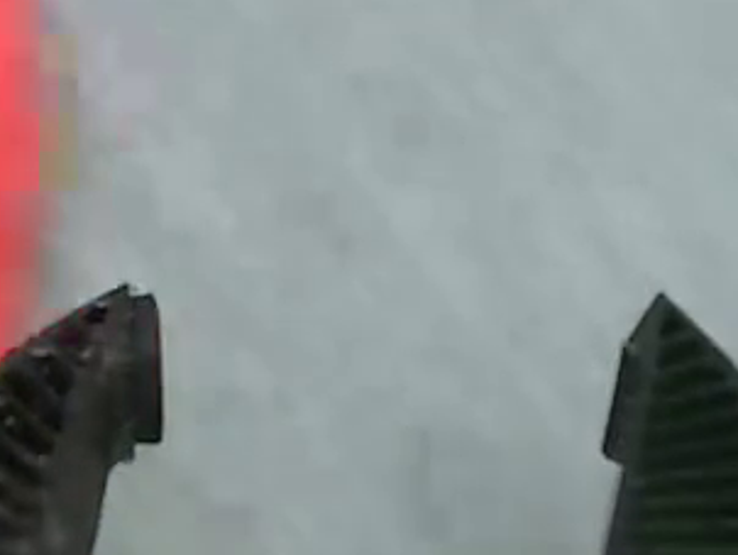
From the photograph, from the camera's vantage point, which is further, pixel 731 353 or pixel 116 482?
pixel 731 353

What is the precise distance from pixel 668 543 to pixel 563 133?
0.588 feet

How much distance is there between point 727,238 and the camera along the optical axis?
10.82 inches

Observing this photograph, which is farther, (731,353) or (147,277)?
(731,353)

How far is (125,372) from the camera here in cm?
12.6

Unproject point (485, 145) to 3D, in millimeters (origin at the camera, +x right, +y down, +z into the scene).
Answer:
(27, -31, 260)

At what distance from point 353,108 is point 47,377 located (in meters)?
0.146

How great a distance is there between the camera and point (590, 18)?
26.5cm

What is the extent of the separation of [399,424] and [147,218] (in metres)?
0.073

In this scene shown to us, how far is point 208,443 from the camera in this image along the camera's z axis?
24.8 cm

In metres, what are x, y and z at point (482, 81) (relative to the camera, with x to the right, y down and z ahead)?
(0.026, -0.045, 0.259)

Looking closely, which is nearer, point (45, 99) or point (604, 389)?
point (45, 99)

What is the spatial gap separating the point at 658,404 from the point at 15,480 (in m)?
0.061

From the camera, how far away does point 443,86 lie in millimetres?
257

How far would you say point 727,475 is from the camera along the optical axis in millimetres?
103

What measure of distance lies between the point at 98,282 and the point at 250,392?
0.137 feet

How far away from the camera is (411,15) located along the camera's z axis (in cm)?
25.5

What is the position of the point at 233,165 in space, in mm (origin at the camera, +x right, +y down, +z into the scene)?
(-30, -25, 245)

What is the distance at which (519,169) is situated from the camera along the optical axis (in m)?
0.262

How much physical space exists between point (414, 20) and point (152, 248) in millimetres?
80

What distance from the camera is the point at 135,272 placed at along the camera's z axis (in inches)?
9.51
